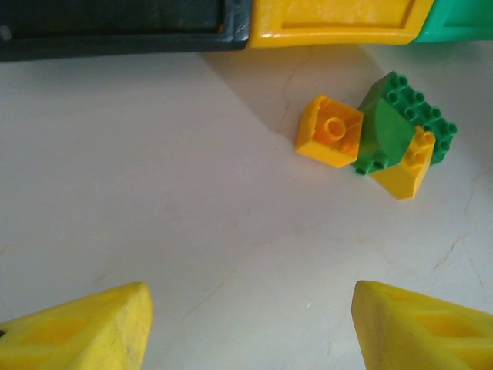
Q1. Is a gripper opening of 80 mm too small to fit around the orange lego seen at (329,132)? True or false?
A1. false

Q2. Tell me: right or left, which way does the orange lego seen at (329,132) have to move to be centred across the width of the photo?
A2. left

